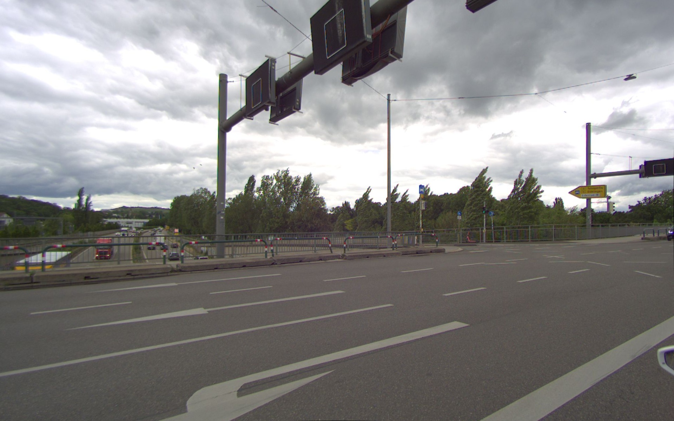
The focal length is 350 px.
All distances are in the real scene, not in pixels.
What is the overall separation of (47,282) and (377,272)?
8.99 m

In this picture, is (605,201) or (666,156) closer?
(666,156)

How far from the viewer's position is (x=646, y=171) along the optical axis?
27826 mm

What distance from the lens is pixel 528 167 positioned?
30.6 meters

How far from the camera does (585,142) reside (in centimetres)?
3165

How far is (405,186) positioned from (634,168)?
91.5 ft

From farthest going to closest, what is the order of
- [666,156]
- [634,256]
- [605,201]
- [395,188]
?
[395,188] > [605,201] > [666,156] > [634,256]

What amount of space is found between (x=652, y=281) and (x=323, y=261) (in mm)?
9448

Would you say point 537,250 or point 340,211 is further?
point 340,211

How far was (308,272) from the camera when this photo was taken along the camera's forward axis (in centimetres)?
1044

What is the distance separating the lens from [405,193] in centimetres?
5205

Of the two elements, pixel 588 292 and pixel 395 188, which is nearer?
pixel 588 292

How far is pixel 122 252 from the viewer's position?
1274 cm

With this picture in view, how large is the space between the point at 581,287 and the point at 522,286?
123 centimetres

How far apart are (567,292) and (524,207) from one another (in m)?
25.1

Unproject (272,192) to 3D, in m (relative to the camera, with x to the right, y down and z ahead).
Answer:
(-15.29, -4.50, 79.15)

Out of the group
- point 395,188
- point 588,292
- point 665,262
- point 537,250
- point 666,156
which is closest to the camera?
point 588,292

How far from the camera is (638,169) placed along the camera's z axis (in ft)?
93.9

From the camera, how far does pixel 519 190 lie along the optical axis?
30.5 m

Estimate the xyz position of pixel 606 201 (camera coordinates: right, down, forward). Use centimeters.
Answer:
(2342, -100, 3031)

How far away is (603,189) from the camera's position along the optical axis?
30335 mm

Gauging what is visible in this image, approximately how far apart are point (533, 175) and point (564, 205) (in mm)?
12005

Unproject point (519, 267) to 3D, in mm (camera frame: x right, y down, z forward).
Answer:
(5760, 1677, 11096)
